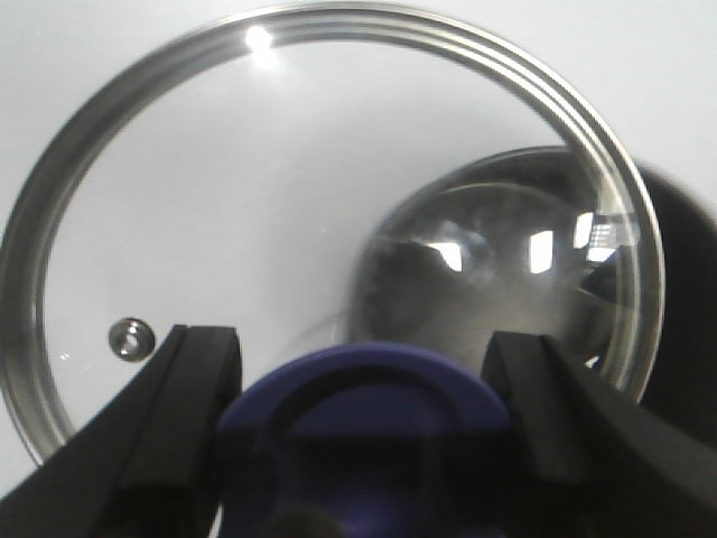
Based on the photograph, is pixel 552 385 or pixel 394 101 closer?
pixel 552 385

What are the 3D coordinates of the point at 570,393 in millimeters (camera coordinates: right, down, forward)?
(36, 25, 94)

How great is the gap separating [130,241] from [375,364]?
236mm

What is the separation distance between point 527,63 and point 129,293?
227 mm

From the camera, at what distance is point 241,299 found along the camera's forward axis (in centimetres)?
29.9

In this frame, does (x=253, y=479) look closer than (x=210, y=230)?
Yes

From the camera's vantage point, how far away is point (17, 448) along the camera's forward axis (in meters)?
0.297

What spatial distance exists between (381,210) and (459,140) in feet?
0.185

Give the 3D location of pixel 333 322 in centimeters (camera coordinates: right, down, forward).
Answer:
(-1.4, 4.3, 30.4)

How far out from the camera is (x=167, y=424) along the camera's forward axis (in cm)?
8.3

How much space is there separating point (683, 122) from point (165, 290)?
29.7 cm

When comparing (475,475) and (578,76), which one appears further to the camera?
(578,76)

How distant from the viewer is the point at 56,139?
26.0 cm

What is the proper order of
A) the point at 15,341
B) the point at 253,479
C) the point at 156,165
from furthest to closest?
the point at 156,165, the point at 15,341, the point at 253,479

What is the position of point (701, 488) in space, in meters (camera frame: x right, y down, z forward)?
(0.042, 0.030, 0.068)

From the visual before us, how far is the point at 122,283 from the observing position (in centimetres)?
28.8

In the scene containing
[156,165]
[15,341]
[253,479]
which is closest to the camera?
[253,479]

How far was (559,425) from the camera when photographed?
0.089 meters

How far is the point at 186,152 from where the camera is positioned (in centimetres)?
29.0

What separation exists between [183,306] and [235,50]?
0.448 feet

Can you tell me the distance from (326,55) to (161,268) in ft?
0.468

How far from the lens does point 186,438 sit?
3.21 inches

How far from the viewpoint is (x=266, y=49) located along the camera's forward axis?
0.941 feet
